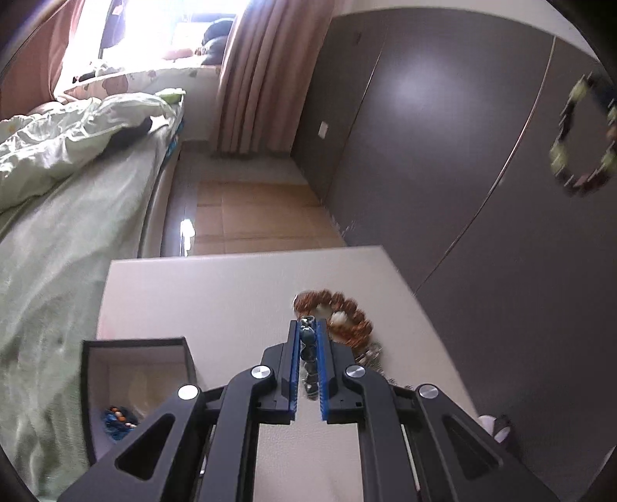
Operator: What is the distance between the camera and the spot at pixel (269,279)? Reply in plain English.
Robot: 12.3 in from the camera.
Operator: Determine the additional camera distance of the spot at pixel (377,129) over the spot at pixel (364,326). Reply in plain English.
Robot: 23.9 in, approximately.
Operator: From the viewpoint of this shot, is the spot at pixel (374,315) under 8 in away? Reply YES or NO.
Robot: NO
Operator: For this image, determine the depth of the spot at pixel (386,213). Reply in plain English.
Robot: Close to 34.8 in.
Operator: What's the straight distance from the spot at pixel (372,171) over to the spot at pixel (364,326)? Reply in plain English.
Robot: Around 32.4 in, point to point.
